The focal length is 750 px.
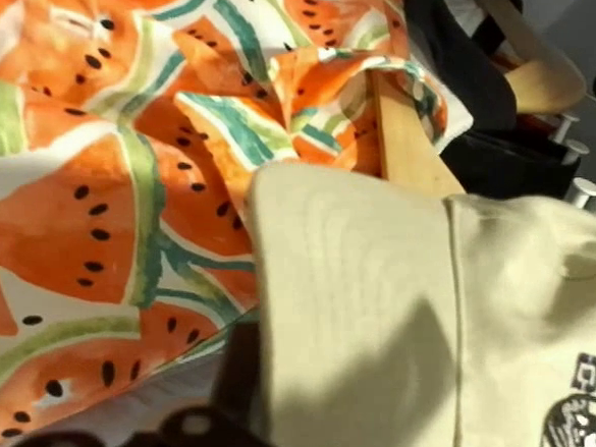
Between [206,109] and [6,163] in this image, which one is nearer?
[6,163]

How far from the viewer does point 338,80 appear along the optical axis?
0.355m

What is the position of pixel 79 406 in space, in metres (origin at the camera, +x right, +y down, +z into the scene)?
(-0.070, 0.059, 0.242)

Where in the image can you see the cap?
(377, 267)

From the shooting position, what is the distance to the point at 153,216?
286 millimetres

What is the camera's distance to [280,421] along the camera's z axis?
0.467 feet

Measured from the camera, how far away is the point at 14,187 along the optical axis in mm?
269

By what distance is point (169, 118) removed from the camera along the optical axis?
0.318 m

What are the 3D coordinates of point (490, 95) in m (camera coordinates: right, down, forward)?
(0.127, -0.084, 0.492)

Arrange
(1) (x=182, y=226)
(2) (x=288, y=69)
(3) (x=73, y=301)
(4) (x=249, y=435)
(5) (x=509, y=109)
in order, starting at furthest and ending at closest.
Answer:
1. (5) (x=509, y=109)
2. (2) (x=288, y=69)
3. (1) (x=182, y=226)
4. (3) (x=73, y=301)
5. (4) (x=249, y=435)

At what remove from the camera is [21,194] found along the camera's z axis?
0.884 ft

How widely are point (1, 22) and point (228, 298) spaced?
0.158m

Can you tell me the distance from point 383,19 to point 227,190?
0.173 metres

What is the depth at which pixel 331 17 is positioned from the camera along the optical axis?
410mm

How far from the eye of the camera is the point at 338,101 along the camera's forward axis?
394mm

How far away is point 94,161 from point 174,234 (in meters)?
0.040

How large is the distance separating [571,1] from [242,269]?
62.7 cm

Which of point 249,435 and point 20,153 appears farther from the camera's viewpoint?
point 20,153
